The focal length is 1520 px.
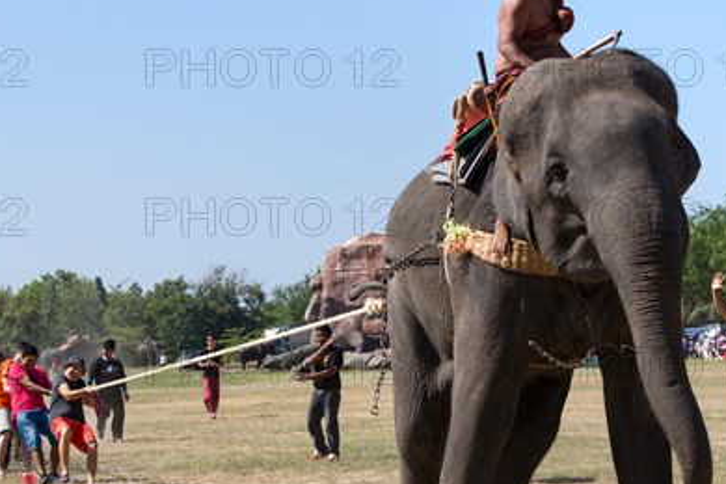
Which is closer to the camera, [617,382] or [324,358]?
[617,382]

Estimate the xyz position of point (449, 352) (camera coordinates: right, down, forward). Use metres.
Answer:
(0.56, 0.71, 9.79)

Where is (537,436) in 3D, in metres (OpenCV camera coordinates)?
(1.22, 1.37, 10.69)

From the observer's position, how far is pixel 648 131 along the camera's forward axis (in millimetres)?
7836

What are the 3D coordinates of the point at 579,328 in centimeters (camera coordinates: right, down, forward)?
(124, 50, 874)

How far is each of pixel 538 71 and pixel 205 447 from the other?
19535mm

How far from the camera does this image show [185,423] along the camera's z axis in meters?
36.6

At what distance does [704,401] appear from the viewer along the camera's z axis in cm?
3849

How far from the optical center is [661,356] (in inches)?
288

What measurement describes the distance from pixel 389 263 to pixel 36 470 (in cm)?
1346

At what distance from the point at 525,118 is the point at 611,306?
48.4 inches

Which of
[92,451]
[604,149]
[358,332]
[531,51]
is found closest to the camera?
[604,149]

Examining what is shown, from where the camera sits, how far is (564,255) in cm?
812

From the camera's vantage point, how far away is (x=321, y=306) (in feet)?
258

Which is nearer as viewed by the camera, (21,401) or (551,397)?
(551,397)

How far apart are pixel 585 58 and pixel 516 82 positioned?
43cm

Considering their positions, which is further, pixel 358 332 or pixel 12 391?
pixel 358 332

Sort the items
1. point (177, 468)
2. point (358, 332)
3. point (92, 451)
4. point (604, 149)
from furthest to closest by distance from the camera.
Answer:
point (358, 332) > point (177, 468) > point (92, 451) > point (604, 149)

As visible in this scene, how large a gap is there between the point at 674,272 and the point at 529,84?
1483 millimetres

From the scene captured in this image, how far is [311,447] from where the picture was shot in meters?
25.9

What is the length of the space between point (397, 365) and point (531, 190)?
2.43 meters

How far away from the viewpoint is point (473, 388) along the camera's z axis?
8746mm

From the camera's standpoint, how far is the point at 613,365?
8947 millimetres
